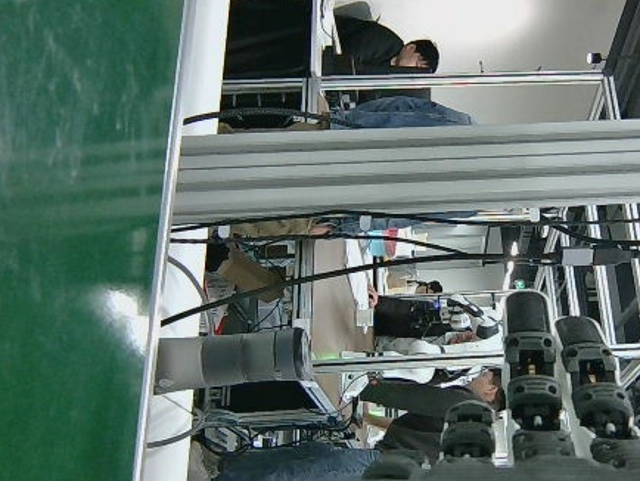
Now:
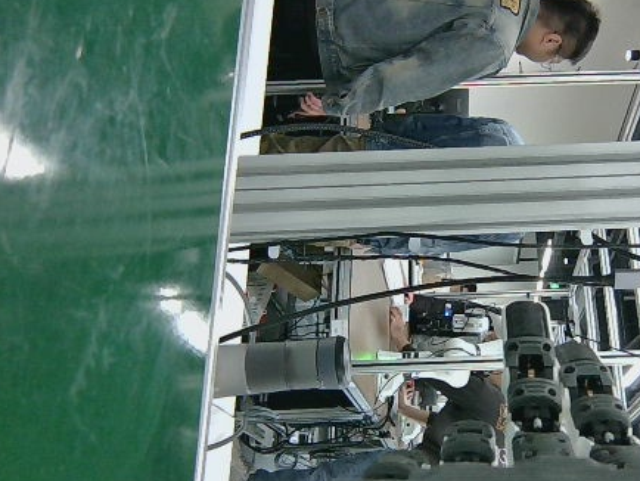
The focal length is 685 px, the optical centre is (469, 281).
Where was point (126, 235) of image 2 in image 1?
[59, 183]
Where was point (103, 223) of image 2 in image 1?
[35, 167]
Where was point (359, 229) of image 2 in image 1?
[312, 207]
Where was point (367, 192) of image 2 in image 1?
[320, 170]
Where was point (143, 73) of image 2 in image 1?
[78, 22]
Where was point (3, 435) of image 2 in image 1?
out of view
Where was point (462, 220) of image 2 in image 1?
[415, 198]
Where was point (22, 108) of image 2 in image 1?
out of view
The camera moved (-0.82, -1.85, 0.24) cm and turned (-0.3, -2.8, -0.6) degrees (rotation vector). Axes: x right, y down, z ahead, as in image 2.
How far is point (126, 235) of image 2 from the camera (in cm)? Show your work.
Same point in image 1: (59, 183)
Lens distortion: small
Without the rotation = (59, 183) rotated by (0.3, 2.8, 0.6) degrees = (104, 178)
Parallax in y = 178 − 235 = -57 px
Pixels from centre = 178 − 281 = -103 px
Depth = (focal length × move down − pixels from centre × move ahead) / parallax = (685 × (-1.85) − (-103) × 0.24) / (-57) = (-1267.25 − (-24.72)) / (-57) = -1242.53 / (-57) = 21.8 cm
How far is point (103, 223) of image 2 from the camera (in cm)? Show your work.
Same point in image 1: (35, 167)
Lens distortion: small
Without the rotation = (35, 167) rotated by (0.3, 2.8, 0.6) degrees = (81, 162)
Parallax in y = 162 − 223 = -61 px
Pixels from centre = 162 − 281 = -119 px
Depth = (focal length × move down − pixels from centre × move ahead) / parallax = (685 × (-1.85) − (-119) × 0.24) / (-61) = (-1267.25 − (-28.56)) / (-61) = -1238.69 / (-61) = 20.3 cm
